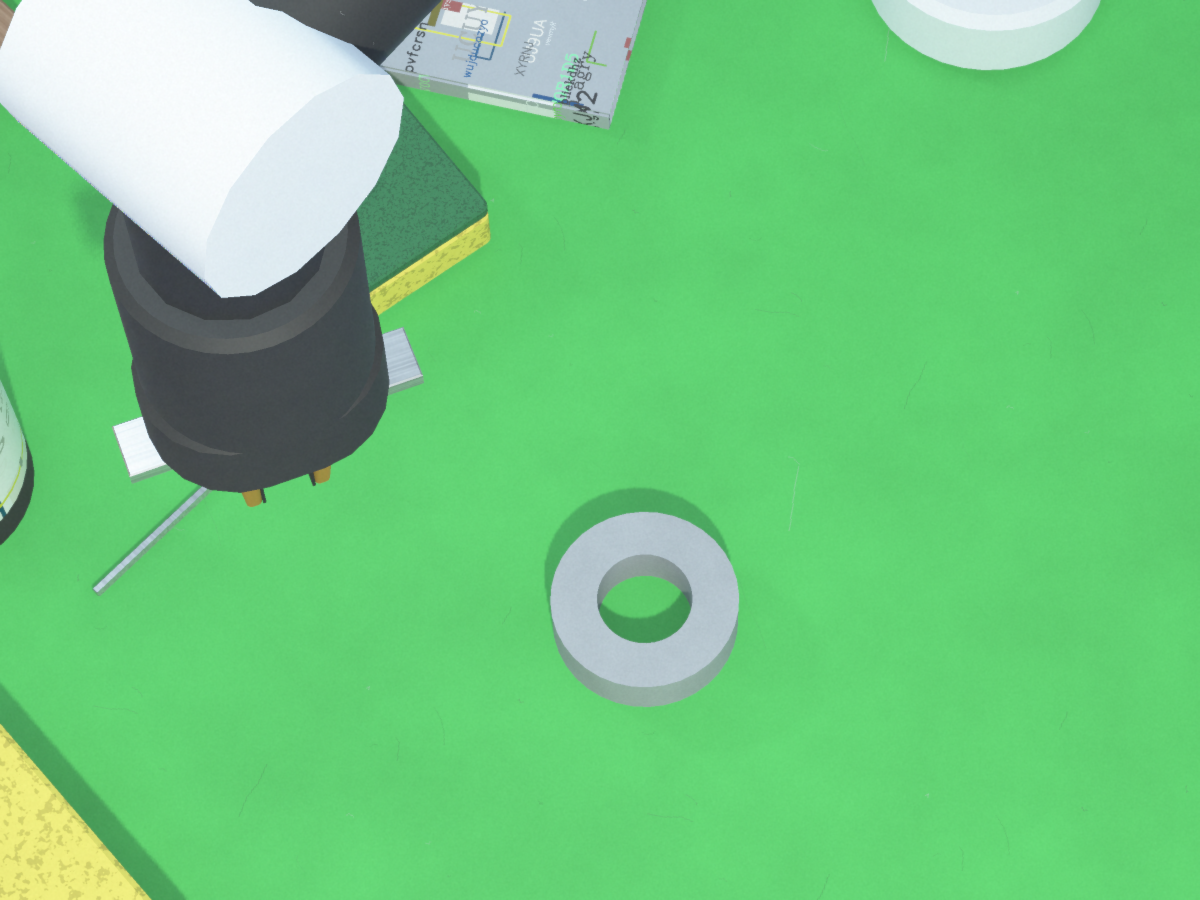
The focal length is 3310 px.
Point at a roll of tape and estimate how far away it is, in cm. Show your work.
Position in the image: (621, 561)
Edges: (644, 512), (644, 706)
Apparent size = 706 − 512 = 194 px
True size ≈ 6.6 cm
Distance from the camera = focal length × true size / apparent size = 3310 × 6.6 / 194 = 112.6 cm
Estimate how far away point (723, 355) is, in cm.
116.3
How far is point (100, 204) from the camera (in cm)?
119.4
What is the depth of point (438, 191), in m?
1.163
